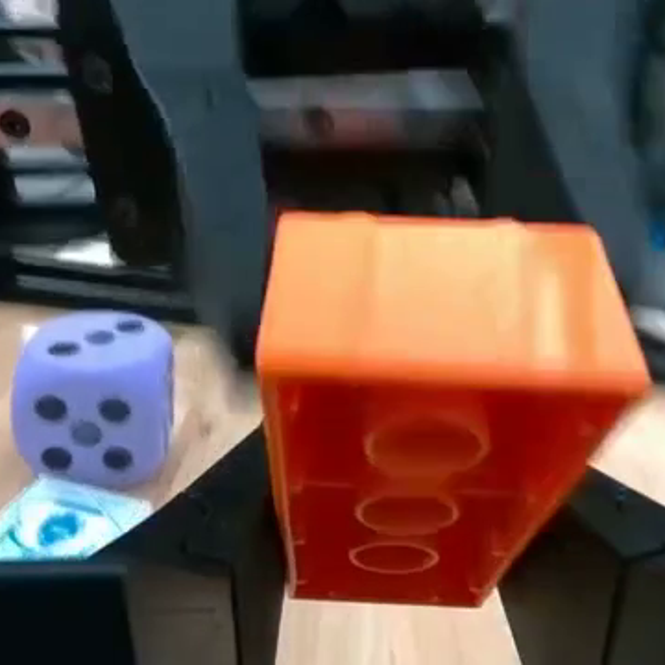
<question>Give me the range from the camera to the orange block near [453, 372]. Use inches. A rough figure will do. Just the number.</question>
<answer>2</answer>
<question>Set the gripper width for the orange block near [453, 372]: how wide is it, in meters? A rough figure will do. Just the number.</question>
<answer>0.03</answer>
